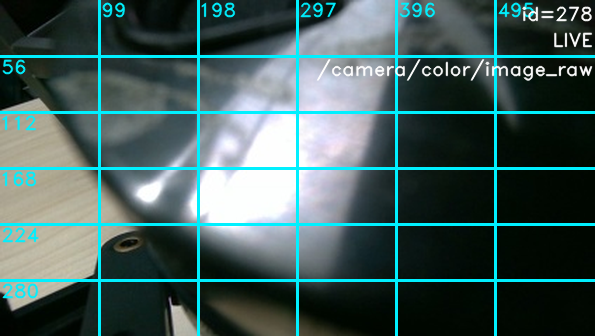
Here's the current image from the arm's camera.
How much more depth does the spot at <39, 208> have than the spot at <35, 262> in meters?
0.04
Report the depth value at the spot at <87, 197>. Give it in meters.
0.28
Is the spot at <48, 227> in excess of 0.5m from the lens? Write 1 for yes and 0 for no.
0
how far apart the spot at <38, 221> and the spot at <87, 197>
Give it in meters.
0.04
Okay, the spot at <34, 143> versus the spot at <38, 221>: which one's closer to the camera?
spot at <38, 221>
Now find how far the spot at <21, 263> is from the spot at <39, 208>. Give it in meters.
0.06
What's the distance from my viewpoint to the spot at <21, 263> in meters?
0.24
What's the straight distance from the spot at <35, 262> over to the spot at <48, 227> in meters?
0.03
